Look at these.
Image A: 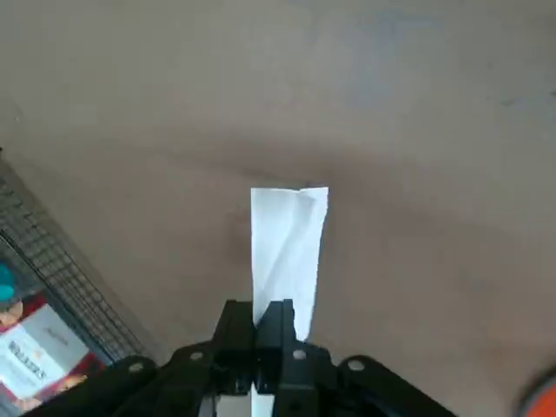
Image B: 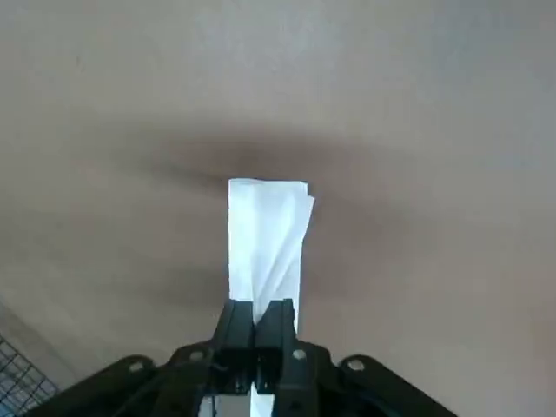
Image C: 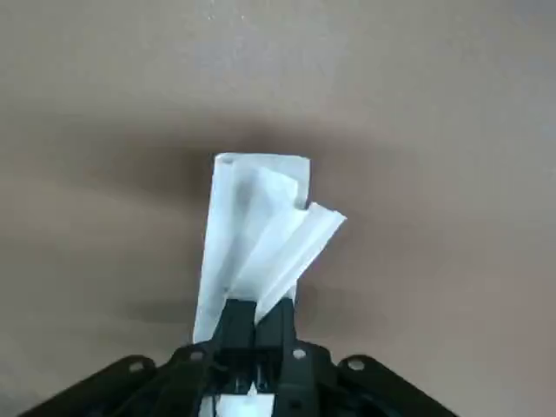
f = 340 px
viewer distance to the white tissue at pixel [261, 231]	146mm
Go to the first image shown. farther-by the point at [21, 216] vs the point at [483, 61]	81mm
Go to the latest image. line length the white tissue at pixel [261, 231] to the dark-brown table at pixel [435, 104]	94mm
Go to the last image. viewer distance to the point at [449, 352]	191mm
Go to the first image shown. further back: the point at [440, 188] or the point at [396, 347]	the point at [396, 347]
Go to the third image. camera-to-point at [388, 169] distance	154mm
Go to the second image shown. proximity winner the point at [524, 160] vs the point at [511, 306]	the point at [524, 160]
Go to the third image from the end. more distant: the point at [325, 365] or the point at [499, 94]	the point at [499, 94]
